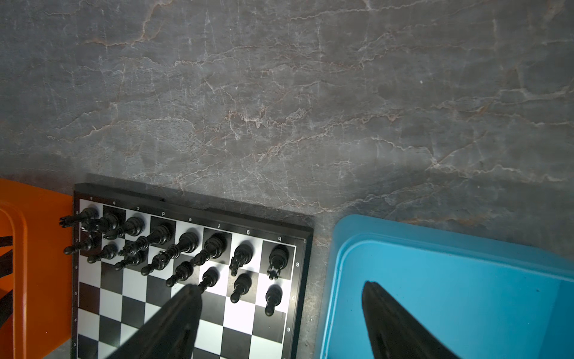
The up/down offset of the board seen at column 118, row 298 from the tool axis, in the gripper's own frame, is 13.2 cm down.
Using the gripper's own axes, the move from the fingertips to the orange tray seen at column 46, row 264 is 27.3 cm left, 10.4 cm down and 10.9 cm forward.
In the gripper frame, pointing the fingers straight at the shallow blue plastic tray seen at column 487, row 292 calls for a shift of 18.0 cm right and 7.3 cm down.
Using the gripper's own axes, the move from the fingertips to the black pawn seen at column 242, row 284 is 3.5 cm left, 8.5 cm down and 6.8 cm forward.
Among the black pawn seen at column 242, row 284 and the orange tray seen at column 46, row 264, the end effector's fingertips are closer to the black pawn.
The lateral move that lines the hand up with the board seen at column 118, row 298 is 18.5 cm left.
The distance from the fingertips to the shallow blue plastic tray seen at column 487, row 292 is 20.1 cm.
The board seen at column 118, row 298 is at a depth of 23.2 cm.
